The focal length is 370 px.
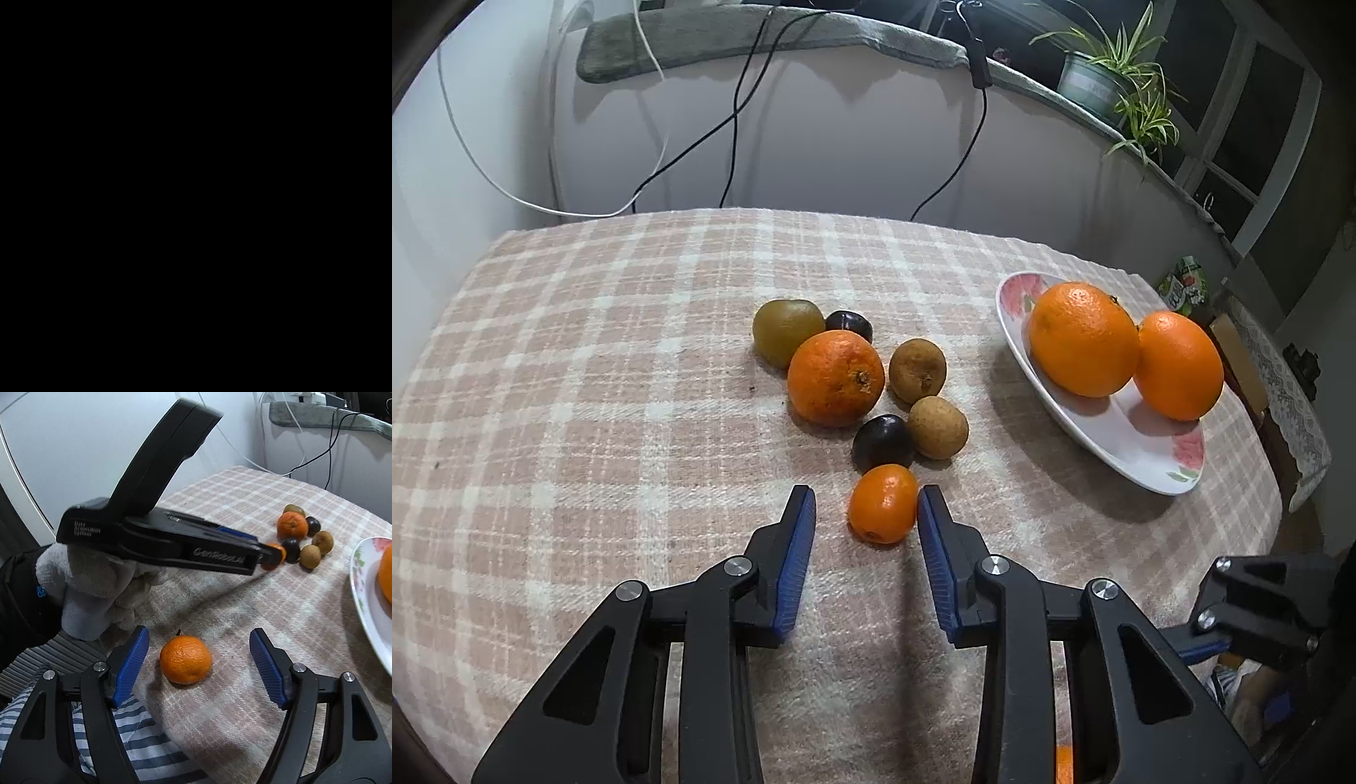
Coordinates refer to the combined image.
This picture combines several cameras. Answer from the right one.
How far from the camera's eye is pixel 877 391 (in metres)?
0.146

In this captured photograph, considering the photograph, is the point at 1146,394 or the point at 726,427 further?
the point at 1146,394

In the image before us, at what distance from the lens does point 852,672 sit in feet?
0.314

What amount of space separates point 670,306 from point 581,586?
144 millimetres

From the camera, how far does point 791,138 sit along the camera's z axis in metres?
0.340

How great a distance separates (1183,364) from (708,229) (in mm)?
322

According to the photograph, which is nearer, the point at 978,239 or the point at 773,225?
the point at 773,225

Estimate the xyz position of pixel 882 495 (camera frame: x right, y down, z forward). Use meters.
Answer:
(0.005, 0.030, 0.117)

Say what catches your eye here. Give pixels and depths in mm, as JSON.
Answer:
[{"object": "plate", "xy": [1103, 435], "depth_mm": 188}, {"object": "small kumquat", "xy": [882, 505], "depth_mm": 116}]

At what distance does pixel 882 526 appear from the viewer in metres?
0.115

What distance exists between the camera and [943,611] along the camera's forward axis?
71 mm

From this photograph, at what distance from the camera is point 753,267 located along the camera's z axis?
20.8 centimetres

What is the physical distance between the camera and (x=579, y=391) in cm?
13.0

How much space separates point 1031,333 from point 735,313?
16.3cm

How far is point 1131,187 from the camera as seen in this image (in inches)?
17.88

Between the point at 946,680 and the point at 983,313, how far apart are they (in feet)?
0.708

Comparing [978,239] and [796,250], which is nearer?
[796,250]

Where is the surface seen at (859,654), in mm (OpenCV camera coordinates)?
(-3, 82, 100)
